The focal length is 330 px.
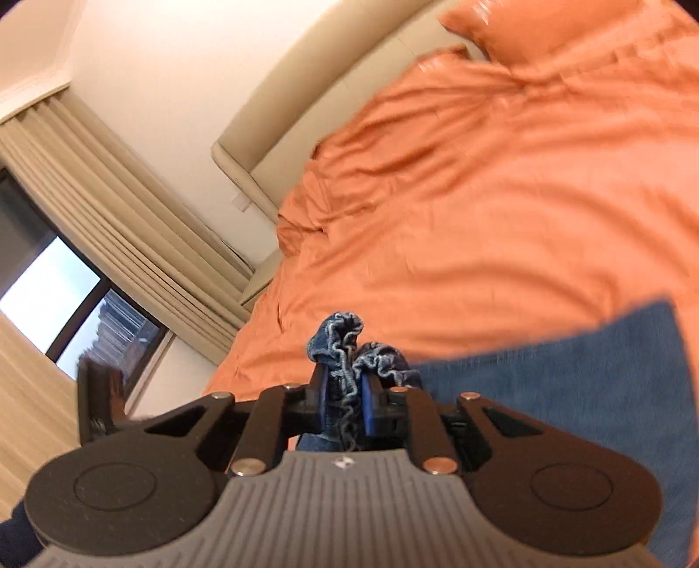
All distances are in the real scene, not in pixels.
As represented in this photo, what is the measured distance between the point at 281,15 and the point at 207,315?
1428 mm

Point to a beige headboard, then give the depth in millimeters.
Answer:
(331, 91), 1087 millimeters

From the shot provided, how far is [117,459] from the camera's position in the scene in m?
0.050

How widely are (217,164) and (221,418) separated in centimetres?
159.2

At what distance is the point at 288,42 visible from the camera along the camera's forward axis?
1.033 m

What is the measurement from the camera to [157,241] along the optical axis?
4.791ft

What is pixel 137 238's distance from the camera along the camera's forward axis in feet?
4.493

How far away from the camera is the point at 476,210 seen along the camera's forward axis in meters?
0.488

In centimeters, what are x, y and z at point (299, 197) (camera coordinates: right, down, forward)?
(-18.3, -36.0, 118.2)

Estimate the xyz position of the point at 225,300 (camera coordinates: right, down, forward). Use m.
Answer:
(-0.638, 0.035, 1.623)

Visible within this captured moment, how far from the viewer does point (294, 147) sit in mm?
1264

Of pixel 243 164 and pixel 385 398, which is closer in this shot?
pixel 385 398

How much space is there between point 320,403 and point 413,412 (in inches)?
1.17

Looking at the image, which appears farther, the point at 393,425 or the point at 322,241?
the point at 322,241

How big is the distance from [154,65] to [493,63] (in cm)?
155.0

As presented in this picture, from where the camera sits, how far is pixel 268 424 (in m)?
0.074

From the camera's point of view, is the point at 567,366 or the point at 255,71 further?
the point at 255,71

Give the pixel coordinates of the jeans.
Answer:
(568,385)

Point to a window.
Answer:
(52, 297)

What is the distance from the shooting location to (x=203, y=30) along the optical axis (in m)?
1.012
